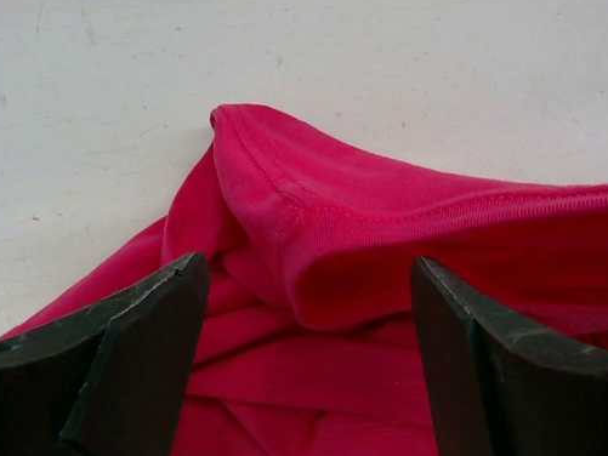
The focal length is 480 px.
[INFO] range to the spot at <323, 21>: 0.316 m
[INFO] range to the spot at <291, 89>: 0.298 m
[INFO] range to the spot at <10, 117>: 0.282 m
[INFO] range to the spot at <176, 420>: 0.125 m
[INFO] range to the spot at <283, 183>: 0.189 m
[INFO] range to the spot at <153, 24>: 0.308 m
